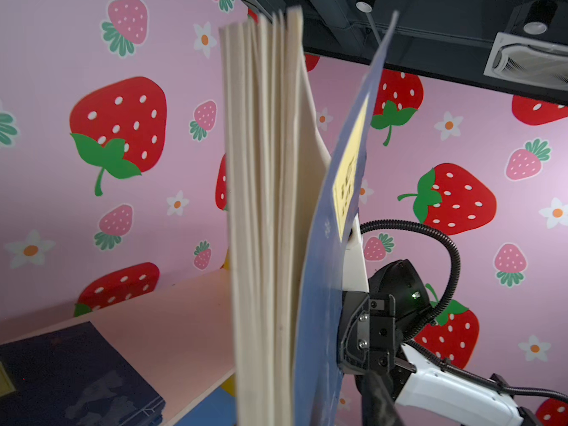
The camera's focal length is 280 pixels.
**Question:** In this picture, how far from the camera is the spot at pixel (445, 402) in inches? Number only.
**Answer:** 13

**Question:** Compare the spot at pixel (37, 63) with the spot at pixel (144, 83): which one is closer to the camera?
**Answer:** spot at pixel (37, 63)

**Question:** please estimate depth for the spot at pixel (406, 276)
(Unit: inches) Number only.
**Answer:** 13

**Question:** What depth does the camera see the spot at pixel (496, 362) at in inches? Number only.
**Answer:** 25

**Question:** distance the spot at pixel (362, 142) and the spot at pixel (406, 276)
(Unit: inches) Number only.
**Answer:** 10

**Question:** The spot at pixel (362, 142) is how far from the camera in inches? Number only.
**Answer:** 5

